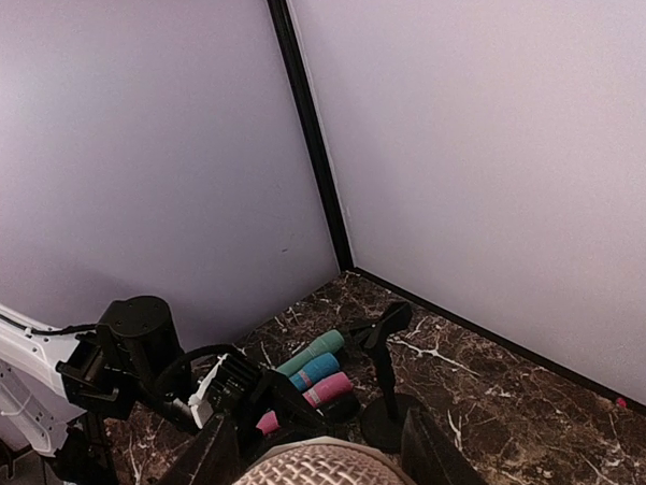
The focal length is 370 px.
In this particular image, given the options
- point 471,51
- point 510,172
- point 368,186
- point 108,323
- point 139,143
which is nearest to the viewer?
point 108,323

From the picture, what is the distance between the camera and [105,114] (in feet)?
1.872

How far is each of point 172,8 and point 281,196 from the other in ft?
1.582

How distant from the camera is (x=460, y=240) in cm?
63.3

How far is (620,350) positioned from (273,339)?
2.214 feet

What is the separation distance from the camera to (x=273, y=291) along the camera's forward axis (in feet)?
2.965

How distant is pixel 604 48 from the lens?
291 millimetres

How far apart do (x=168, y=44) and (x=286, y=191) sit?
0.423 meters

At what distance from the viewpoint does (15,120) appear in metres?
0.468

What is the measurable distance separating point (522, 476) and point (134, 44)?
954 millimetres

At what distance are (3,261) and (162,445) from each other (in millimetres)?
462

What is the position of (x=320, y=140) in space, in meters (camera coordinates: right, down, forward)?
(-0.005, -0.237, 0.835)

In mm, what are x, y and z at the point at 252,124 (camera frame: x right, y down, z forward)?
(-152, -254, 754)

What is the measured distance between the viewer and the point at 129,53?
22.03 inches

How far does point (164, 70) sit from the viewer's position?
2.006 feet

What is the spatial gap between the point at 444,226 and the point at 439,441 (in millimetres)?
611

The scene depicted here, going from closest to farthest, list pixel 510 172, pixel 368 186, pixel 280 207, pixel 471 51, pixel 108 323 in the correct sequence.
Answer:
pixel 108 323, pixel 471 51, pixel 510 172, pixel 368 186, pixel 280 207

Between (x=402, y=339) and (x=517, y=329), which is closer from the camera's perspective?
(x=517, y=329)

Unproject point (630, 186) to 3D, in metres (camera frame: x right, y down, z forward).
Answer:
(0.376, -0.069, 0.338)

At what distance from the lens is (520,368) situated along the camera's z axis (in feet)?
1.803

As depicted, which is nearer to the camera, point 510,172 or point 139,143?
point 510,172

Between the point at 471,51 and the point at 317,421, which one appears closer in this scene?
the point at 317,421

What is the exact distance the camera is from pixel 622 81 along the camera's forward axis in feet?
0.957
